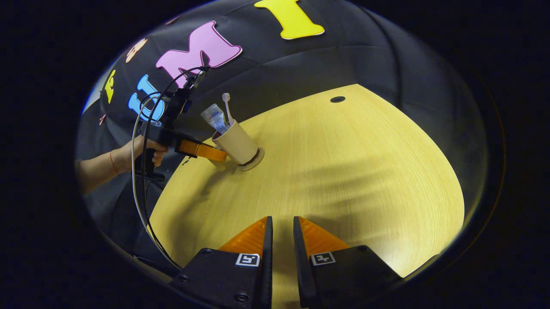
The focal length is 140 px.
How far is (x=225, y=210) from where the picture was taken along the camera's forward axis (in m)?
0.28

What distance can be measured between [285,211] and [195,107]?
2.201 ft

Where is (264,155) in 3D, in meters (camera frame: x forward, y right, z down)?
(0.365, -0.030, -0.009)

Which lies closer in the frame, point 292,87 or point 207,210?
point 207,210

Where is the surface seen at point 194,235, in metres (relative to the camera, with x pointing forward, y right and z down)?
(0.256, -0.210, 0.223)

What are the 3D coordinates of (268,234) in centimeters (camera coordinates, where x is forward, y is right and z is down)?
(10.9, -0.7, 7.8)

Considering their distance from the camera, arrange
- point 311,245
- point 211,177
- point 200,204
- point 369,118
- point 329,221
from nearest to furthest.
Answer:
1. point 311,245
2. point 329,221
3. point 369,118
4. point 200,204
5. point 211,177

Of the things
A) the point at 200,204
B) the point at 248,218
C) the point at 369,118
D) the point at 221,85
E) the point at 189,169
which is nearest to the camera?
the point at 248,218

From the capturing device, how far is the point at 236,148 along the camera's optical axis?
326 mm

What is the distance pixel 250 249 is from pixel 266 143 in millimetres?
350

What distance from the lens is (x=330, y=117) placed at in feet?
1.16

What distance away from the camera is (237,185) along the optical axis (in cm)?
32.7

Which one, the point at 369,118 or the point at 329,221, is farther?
the point at 369,118

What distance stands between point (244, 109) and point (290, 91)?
238mm

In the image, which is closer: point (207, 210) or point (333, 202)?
point (333, 202)

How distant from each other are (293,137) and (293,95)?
1.026 feet

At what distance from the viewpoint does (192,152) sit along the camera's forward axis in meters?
0.28

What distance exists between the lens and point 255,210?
0.24m

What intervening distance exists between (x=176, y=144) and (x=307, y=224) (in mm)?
305

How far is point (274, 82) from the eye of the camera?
0.49m

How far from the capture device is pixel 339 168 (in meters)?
0.23

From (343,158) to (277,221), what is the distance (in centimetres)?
17.3

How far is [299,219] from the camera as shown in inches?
5.38
